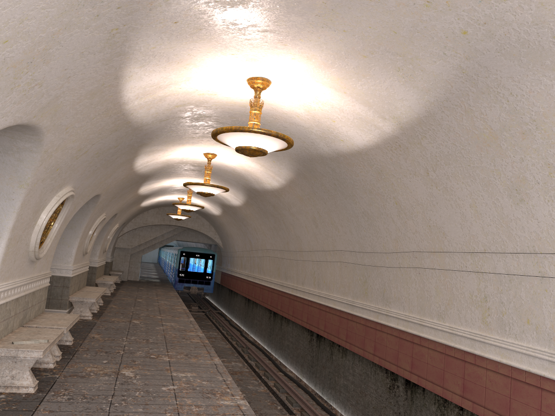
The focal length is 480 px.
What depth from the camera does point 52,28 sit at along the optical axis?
127 inches

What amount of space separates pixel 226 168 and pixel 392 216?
18.2 feet

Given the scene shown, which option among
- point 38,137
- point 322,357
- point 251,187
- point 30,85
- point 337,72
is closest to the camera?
point 30,85

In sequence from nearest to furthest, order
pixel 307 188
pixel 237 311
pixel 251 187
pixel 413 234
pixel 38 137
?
pixel 38 137
pixel 413 234
pixel 307 188
pixel 251 187
pixel 237 311

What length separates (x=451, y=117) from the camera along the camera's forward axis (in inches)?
193

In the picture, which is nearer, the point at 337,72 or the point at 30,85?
the point at 30,85

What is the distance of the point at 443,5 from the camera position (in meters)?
3.66

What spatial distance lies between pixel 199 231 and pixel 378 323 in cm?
1743

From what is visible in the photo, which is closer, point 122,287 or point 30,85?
point 30,85

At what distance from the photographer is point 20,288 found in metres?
6.78

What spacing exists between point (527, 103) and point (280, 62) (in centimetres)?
253

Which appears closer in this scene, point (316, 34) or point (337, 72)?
point (316, 34)

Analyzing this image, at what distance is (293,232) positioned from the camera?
1237 cm

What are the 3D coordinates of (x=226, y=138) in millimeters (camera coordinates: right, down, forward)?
(-604, -815, 5672)

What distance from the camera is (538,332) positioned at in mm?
4873

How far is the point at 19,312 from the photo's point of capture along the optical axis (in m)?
6.90

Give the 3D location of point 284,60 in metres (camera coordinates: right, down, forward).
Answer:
(0.08, -1.61, 5.25)

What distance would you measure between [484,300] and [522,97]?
261 centimetres

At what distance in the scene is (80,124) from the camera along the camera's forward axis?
538cm

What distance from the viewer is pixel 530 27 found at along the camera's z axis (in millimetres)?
3452

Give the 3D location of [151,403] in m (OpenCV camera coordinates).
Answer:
(-1.50, 2.34, 5.73)

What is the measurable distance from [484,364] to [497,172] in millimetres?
2302

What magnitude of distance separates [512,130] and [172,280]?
25908 mm
